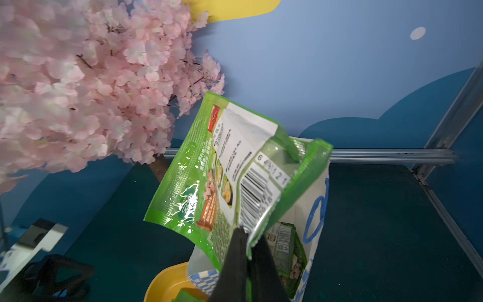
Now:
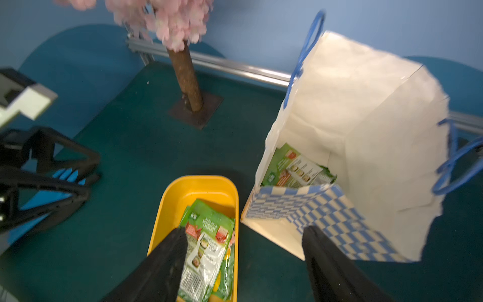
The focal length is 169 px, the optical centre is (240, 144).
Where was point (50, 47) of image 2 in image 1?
[51, 177]
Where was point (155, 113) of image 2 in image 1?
[141, 208]
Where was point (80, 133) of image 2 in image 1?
[70, 246]
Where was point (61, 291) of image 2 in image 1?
out of view
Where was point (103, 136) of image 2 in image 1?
[92, 244]
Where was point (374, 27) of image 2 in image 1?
[293, 109]
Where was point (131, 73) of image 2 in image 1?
[120, 176]
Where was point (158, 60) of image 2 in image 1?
hidden
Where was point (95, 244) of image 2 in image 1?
out of view
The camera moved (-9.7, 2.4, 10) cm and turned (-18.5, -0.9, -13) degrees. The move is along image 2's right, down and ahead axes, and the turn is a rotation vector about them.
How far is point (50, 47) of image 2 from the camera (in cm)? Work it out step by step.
Match in image 1: (51, 177)
Lens distortion: small, but non-square pixels can throw off triangulation
Depth by eye ≈ 47.2 cm
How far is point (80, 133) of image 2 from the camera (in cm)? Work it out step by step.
Match in image 1: (70, 246)
Lens distortion: small, but non-square pixels can throw off triangulation
Depth by eye ≈ 56.4 cm
